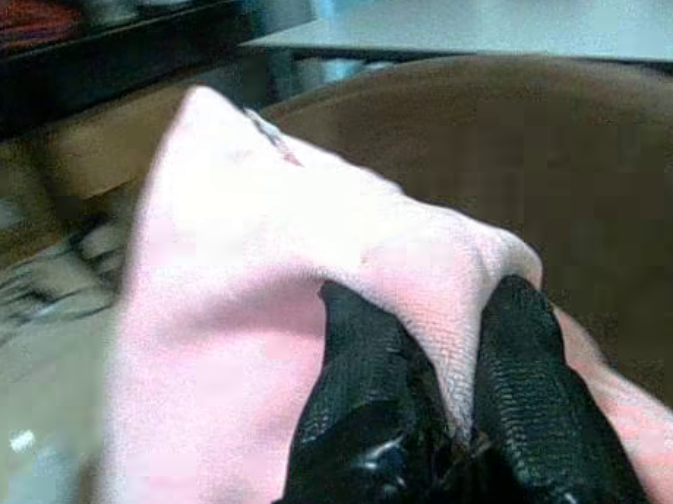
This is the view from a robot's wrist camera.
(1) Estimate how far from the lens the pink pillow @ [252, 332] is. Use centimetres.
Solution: 11.5 centimetres
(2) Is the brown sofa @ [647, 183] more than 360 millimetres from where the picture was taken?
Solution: yes
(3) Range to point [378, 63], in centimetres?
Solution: 93.6 centimetres
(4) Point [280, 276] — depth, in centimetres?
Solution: 10.4 centimetres
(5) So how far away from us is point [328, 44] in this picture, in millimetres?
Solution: 1018 millimetres
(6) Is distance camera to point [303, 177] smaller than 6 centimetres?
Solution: no
